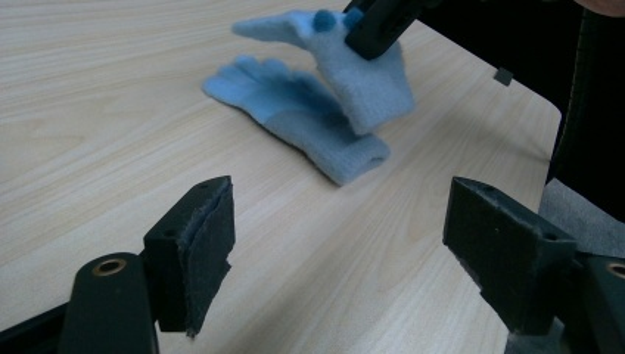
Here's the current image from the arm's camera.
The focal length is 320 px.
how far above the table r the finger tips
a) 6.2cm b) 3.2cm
a
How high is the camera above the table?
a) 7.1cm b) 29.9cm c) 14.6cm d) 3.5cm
c
